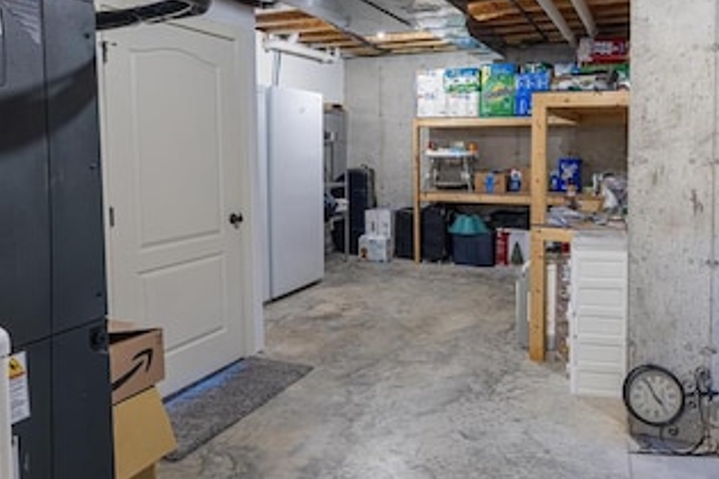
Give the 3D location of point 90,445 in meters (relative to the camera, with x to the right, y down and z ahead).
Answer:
(-0.51, 0.39, 1.23)

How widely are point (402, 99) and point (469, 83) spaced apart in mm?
1357

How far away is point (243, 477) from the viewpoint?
2.45 meters

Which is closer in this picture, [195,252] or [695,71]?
[695,71]

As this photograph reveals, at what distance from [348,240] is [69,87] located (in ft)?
18.8

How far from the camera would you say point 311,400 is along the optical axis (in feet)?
10.2

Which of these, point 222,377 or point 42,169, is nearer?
point 42,169

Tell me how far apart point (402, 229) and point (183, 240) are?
348cm

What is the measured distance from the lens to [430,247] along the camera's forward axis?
247 inches

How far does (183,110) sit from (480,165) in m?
4.12

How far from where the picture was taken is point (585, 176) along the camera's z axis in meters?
5.68

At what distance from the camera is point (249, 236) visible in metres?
3.70

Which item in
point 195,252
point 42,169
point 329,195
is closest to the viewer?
point 42,169

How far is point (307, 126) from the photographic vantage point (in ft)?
17.1

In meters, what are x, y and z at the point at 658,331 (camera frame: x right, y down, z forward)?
(1.34, 0.40, 2.44)

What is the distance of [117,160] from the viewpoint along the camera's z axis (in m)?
2.91

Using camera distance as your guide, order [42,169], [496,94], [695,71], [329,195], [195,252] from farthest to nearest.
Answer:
1. [329,195]
2. [496,94]
3. [195,252]
4. [695,71]
5. [42,169]

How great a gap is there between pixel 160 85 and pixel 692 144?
102 inches

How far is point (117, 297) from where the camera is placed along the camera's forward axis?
9.75 ft

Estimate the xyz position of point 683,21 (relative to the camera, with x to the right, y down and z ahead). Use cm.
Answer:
(138, -93, 219)

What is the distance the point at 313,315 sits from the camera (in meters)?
4.58

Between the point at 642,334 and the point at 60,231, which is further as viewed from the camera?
the point at 642,334

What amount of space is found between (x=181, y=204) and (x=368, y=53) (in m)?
4.19
